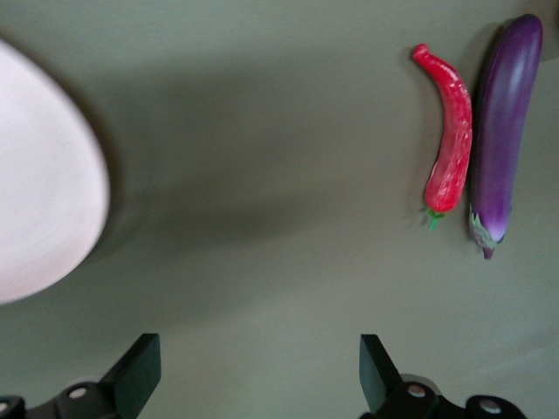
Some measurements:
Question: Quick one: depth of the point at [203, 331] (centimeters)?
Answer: 35.3 cm

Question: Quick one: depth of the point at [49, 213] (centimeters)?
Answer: 25.2 cm

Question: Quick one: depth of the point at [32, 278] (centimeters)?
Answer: 26.5 cm

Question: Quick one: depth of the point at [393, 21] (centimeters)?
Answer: 26.4 cm

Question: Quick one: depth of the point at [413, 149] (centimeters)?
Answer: 32.3 cm

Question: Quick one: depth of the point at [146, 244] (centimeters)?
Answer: 29.3 cm

